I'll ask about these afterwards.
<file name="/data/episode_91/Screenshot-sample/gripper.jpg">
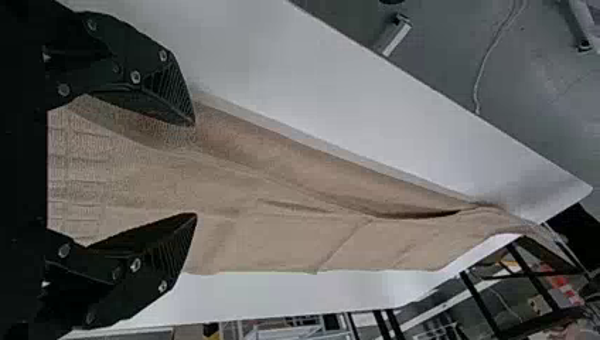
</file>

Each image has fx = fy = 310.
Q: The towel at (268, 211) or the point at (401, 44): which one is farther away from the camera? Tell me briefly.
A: The point at (401, 44), I'd say.
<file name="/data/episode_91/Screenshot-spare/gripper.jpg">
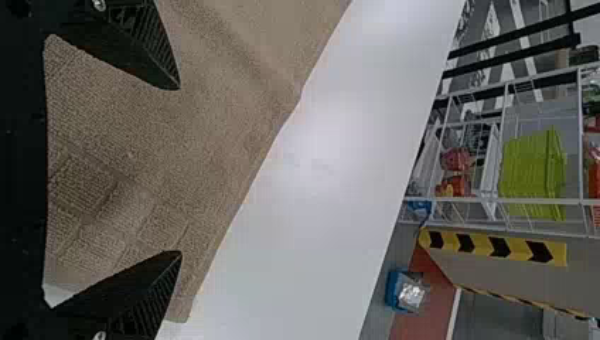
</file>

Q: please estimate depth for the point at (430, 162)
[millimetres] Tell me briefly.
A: I'd say 2015 millimeters.
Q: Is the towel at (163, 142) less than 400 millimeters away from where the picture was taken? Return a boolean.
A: true
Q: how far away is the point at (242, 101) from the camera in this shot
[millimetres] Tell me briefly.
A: I'd estimate 266 millimeters.
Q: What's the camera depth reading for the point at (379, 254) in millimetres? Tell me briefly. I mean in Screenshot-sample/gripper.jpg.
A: The depth is 587 millimeters.
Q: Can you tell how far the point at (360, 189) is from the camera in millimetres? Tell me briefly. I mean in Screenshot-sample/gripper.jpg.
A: It's 396 millimeters away.
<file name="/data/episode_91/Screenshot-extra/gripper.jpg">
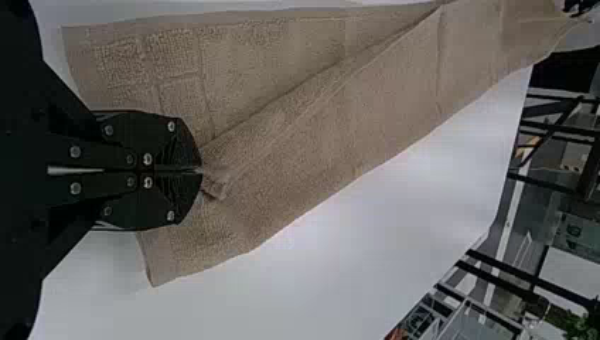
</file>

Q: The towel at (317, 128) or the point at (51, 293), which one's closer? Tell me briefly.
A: The point at (51, 293), it seems.
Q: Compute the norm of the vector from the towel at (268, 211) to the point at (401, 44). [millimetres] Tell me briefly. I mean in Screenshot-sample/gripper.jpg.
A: I'd say 1050 millimeters.
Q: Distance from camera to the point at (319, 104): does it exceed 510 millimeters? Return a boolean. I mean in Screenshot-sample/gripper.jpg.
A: false
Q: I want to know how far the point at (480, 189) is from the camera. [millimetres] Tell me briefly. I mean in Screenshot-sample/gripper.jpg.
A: I'd say 505 millimeters.
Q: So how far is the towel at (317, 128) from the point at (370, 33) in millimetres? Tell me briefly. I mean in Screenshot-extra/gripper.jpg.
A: About 117 millimeters, straight-line.
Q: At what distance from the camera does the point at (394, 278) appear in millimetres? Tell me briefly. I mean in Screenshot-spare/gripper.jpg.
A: Maybe 1820 millimeters.
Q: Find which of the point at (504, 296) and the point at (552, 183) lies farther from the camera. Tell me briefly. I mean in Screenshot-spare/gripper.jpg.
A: It's the point at (504, 296).
